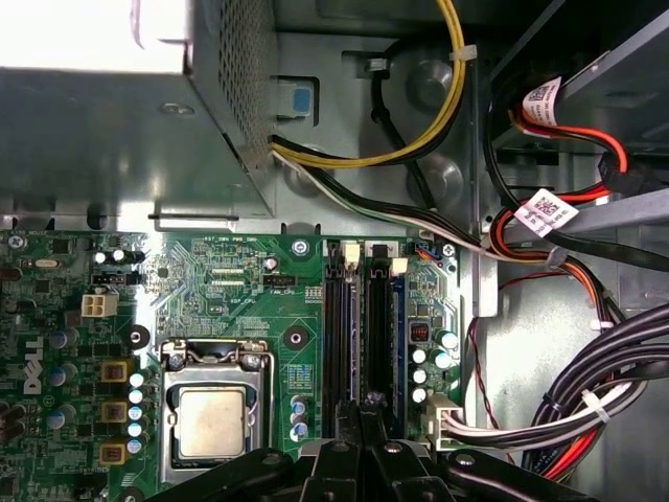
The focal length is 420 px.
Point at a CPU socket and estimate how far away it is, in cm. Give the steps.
Pixel: (210, 419)
Edges: (161, 411), (273, 411)
Size in pixels = 273 - 161 = 112 px
Real size ≈ 5.1 cm
Depth = focal length × real size / size in pixels = 420 × 5.1 / 112 = 19.1 cm
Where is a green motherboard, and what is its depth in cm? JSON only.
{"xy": [210, 272], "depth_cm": 19.9}
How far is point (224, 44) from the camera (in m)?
0.08
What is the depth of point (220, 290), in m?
0.20
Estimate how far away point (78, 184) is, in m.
0.14
